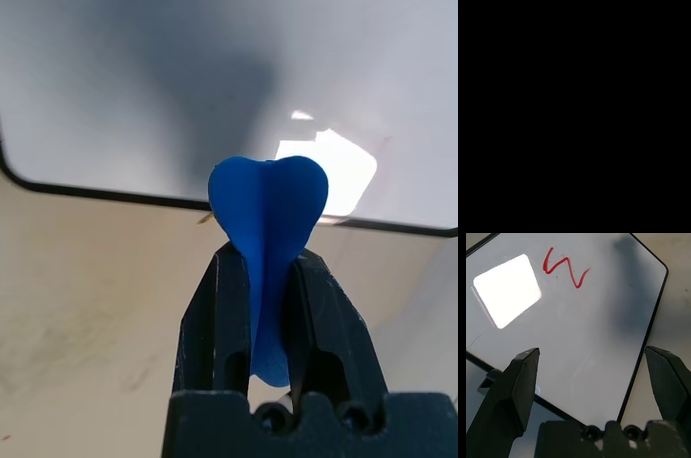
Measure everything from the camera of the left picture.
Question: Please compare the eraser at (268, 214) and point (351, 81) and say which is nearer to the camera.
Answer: the eraser at (268, 214)

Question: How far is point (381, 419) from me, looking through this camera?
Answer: 6.3 centimetres

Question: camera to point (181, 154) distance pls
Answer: 14.9 centimetres

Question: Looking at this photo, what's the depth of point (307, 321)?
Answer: 8.6 centimetres

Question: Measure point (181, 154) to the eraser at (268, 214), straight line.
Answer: 5.8 centimetres

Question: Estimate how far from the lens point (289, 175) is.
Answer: 10.4 centimetres

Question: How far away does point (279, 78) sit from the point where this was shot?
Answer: 13.3 centimetres

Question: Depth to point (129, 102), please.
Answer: 13.5 centimetres

